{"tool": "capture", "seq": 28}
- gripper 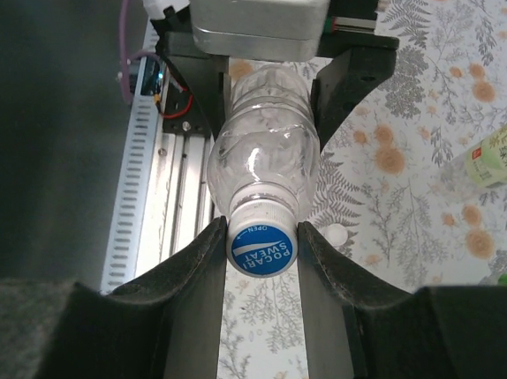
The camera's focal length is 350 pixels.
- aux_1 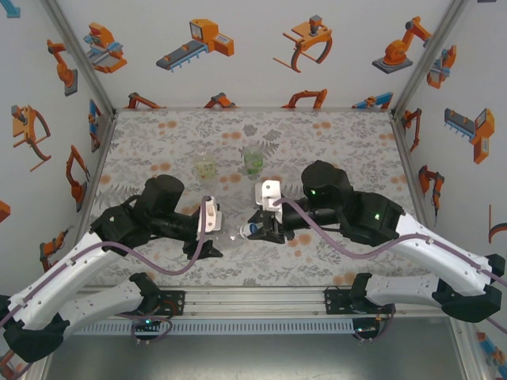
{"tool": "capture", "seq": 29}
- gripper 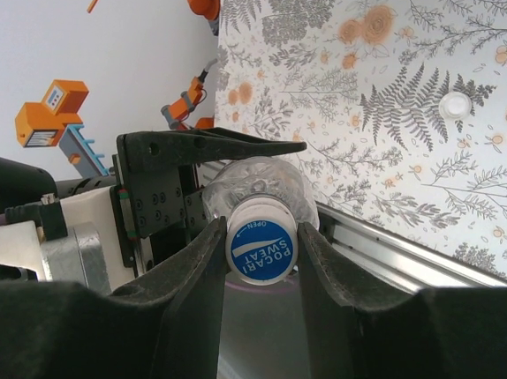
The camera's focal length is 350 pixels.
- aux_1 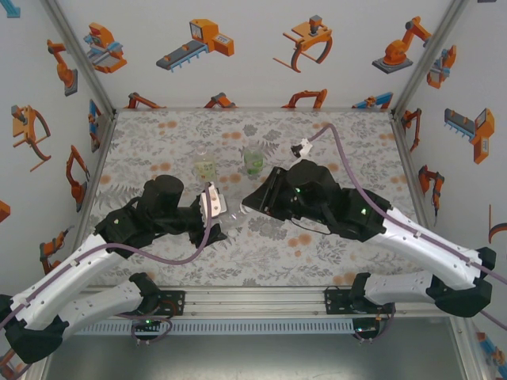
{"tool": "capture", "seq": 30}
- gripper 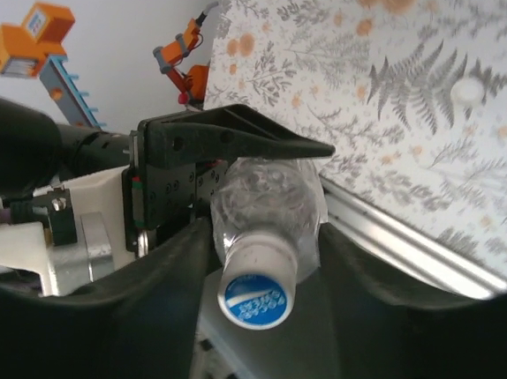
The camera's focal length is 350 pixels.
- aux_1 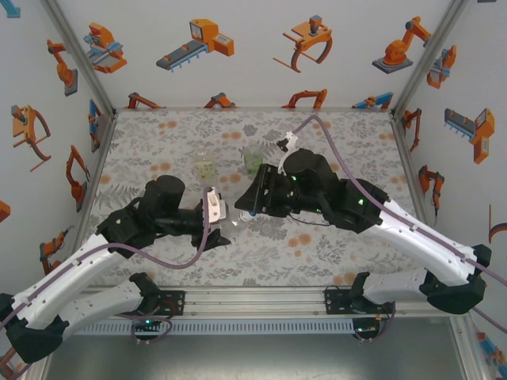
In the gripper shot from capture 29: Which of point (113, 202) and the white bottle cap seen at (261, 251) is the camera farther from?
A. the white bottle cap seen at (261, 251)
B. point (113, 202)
B
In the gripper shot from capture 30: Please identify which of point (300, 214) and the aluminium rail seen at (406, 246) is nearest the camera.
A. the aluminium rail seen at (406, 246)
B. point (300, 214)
B
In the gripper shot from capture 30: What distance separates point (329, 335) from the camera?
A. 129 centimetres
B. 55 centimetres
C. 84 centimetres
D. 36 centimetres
B
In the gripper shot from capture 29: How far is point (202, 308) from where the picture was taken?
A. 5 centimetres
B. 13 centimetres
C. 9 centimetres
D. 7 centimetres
C
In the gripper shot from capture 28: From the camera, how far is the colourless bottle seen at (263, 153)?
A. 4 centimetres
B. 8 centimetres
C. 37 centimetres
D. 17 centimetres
D
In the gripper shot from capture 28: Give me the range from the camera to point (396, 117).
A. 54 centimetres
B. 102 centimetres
A
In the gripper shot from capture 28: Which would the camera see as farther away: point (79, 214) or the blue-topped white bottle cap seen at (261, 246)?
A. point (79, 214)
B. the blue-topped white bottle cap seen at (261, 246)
A
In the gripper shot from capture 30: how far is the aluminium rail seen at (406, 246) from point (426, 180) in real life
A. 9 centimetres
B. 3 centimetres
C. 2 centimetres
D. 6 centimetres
A
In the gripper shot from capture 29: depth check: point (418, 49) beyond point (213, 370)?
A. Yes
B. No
A
